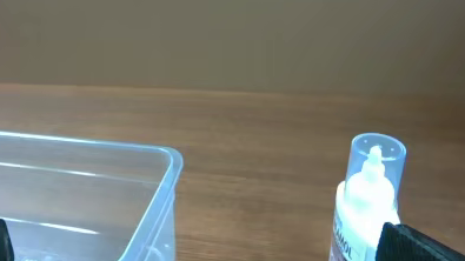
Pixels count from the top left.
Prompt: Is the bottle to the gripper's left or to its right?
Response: Right.

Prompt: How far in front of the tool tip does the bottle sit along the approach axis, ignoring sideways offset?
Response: 11.0 centimetres.

